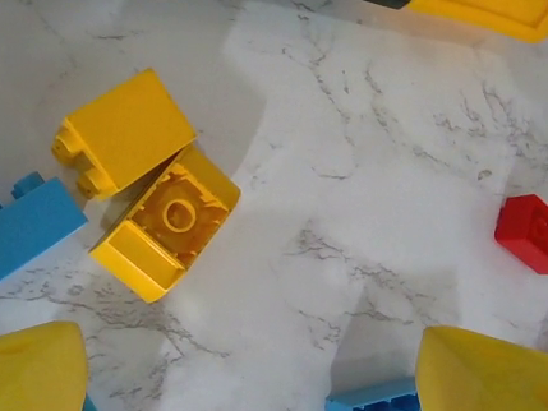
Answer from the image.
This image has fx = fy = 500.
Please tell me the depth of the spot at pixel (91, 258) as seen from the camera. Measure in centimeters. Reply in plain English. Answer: The depth is 19.6cm.
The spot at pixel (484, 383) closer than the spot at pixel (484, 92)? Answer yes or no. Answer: yes
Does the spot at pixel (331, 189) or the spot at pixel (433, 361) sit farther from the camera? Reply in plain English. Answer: The spot at pixel (331, 189) is further.
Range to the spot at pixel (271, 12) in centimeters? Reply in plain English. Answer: Approximately 25.5cm.
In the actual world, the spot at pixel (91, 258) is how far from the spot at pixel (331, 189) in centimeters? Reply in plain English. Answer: About 12.5cm apart.
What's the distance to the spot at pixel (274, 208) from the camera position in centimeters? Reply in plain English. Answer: 24.2cm, roughly.
